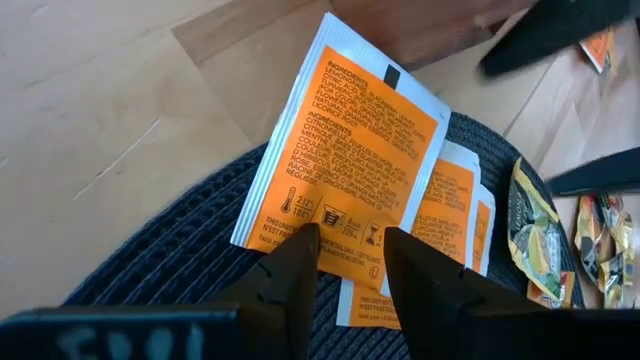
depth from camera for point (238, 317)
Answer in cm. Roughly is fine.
It's 4 centimeters away.
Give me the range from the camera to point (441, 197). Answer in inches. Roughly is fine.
It's 6 inches away.
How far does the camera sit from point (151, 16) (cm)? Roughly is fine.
Roughly 9 centimeters.
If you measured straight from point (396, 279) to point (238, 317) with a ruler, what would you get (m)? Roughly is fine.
Looks like 0.07 meters.
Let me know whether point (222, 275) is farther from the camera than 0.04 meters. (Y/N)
Y.
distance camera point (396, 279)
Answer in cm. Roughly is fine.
Point (396, 279) sits about 9 centimeters away.
